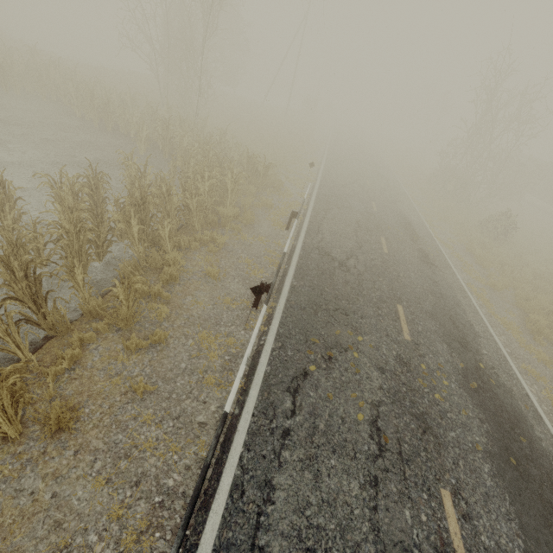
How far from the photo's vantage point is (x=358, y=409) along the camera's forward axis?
554 cm

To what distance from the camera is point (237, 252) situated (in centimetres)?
908

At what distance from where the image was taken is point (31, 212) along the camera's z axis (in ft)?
26.7

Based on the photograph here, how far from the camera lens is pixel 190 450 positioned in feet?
14.2

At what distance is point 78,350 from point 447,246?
17029 millimetres

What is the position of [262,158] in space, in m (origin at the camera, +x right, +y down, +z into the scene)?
(-0.92, -7.57, 17.75)

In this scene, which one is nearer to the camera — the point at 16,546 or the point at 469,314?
the point at 16,546

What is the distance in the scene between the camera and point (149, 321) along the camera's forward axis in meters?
6.04

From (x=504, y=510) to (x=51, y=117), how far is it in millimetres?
21713

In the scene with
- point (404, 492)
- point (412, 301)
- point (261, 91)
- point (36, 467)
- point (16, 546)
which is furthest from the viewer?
point (261, 91)

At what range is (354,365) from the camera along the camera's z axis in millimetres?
6379

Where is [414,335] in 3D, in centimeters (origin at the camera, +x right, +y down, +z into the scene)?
(393, 169, 789)

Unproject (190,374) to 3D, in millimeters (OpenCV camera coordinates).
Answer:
(-1670, 1905, 5371)

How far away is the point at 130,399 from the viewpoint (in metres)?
4.72

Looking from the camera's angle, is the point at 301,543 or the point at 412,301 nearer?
the point at 301,543

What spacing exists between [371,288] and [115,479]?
26.2ft

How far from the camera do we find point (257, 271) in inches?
337

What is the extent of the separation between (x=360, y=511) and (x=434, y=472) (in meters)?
1.73

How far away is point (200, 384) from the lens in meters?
5.27

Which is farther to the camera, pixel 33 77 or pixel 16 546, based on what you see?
pixel 33 77

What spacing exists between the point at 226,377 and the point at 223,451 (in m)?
1.36

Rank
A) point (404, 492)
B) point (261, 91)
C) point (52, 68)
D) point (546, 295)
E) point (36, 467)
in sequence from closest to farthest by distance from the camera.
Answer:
point (36, 467) < point (404, 492) < point (546, 295) < point (52, 68) < point (261, 91)

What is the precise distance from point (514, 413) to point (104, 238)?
11.0 m
